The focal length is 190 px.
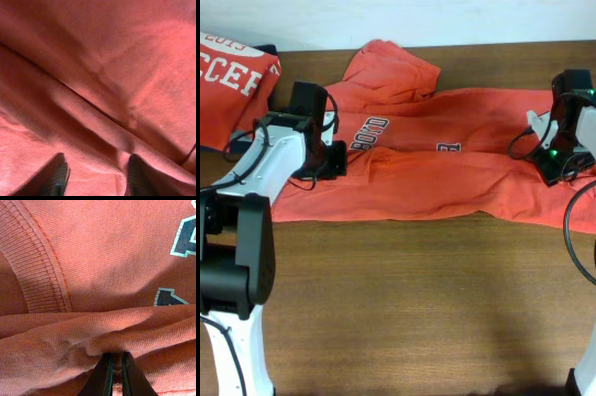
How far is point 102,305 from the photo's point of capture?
95 mm

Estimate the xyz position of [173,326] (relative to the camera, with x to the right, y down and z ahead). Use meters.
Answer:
(0.036, 0.013, 0.086)

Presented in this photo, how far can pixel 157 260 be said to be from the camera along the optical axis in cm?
9.0

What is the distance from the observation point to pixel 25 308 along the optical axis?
0.309 feet

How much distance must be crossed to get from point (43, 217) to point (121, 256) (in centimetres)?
3.9

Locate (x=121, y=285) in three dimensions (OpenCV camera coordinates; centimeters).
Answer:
(1.2, -0.6, 9.2)

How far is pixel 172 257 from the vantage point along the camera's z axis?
9.0 centimetres

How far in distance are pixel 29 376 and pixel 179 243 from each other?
3.64 inches

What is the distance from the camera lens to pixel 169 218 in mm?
86

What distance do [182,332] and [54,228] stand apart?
0.076 m

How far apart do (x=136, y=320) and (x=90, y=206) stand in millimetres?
56

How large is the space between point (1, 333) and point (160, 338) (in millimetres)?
73

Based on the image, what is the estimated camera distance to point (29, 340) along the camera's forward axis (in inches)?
3.30

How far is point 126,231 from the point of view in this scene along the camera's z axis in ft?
0.287

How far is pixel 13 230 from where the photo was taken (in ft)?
0.279

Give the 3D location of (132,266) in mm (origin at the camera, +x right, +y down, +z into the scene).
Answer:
(17, -15, 90)

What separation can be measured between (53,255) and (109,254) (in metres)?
0.026

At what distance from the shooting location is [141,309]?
8.8 centimetres
